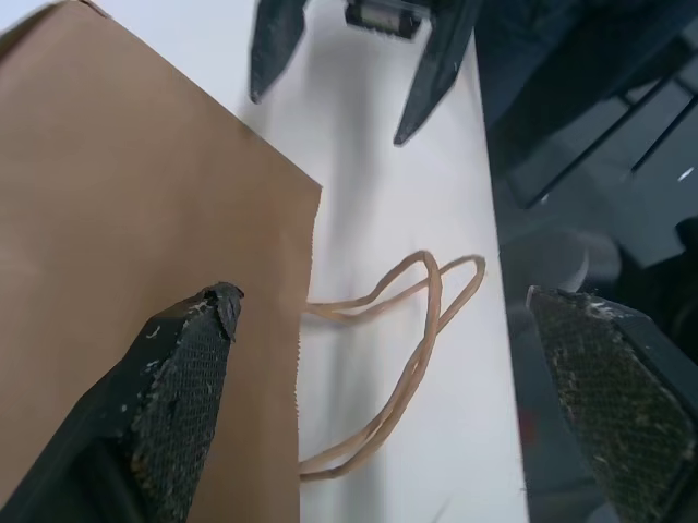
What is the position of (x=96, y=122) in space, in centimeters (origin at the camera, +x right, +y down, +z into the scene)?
(-7.6, -4.2, 12.8)

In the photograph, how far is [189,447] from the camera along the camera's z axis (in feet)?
0.23

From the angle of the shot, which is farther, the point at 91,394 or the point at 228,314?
the point at 228,314

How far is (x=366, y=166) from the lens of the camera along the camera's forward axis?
10.89 inches

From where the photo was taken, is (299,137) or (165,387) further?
(299,137)

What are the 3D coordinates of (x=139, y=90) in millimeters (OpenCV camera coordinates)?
(-69, -56, 141)

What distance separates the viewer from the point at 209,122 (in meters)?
0.16

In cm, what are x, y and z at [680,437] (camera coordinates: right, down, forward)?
(4.5, 2.4, 5.9)

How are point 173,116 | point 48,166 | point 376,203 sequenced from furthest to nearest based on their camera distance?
point 376,203
point 173,116
point 48,166

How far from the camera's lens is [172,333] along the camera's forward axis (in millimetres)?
72

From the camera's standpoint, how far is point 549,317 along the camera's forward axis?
95mm

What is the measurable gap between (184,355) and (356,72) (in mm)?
294

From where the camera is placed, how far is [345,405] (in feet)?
0.65

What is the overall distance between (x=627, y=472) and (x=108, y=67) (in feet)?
0.55

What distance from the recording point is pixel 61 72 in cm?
12.3

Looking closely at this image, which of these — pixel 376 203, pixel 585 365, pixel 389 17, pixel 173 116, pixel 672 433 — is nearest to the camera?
pixel 672 433

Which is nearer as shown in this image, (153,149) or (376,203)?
(153,149)

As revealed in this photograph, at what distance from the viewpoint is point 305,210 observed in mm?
198

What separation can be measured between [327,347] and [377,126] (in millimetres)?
161

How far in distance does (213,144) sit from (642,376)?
0.481 ft

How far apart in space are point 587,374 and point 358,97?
26.8 cm

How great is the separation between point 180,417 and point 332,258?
17.1cm

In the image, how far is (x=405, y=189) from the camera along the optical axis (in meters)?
0.27
